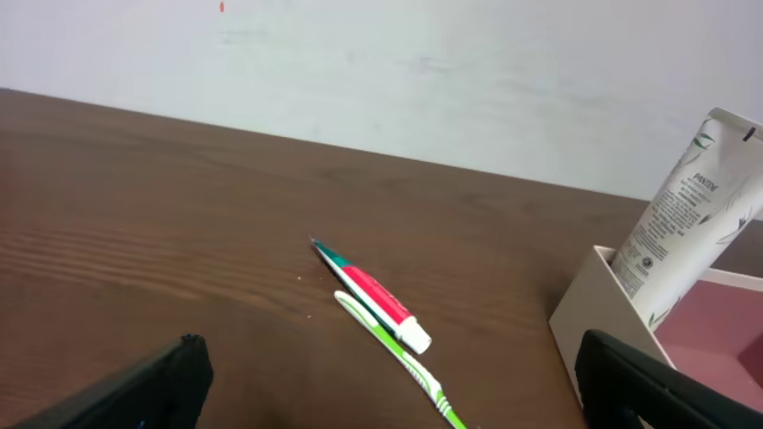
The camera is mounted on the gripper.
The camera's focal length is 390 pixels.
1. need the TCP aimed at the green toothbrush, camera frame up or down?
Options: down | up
down
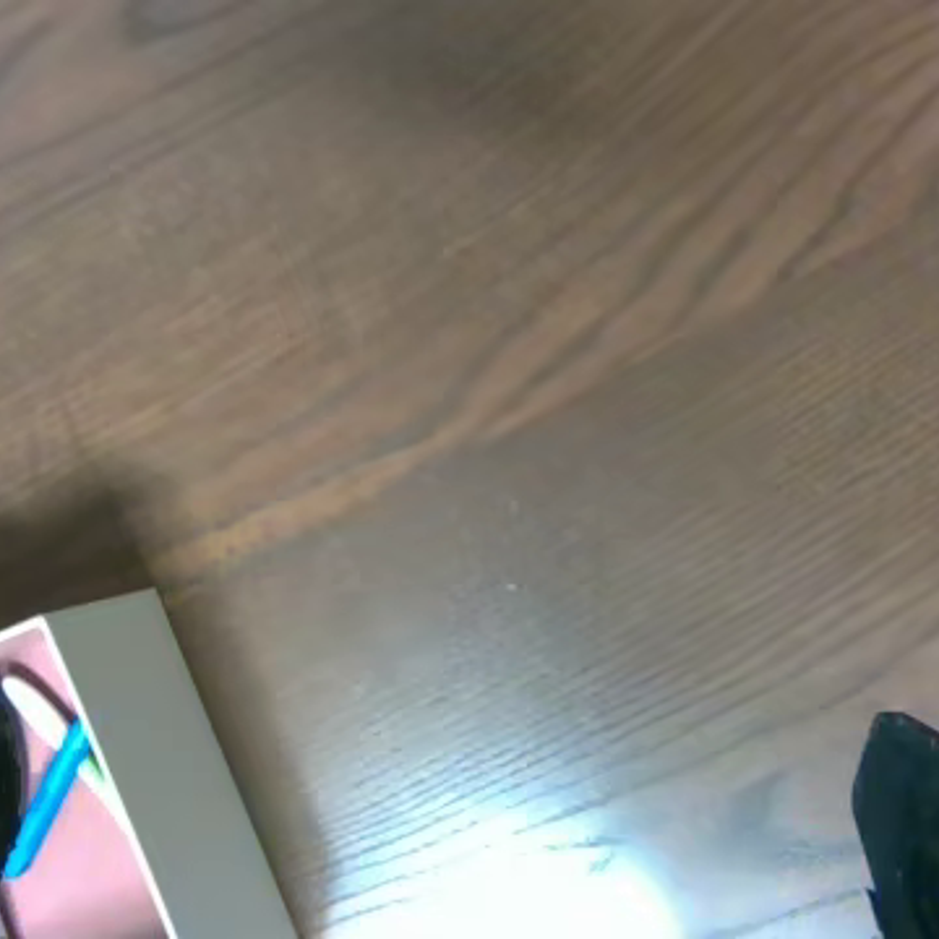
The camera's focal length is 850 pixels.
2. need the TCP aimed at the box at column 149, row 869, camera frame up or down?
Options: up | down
down
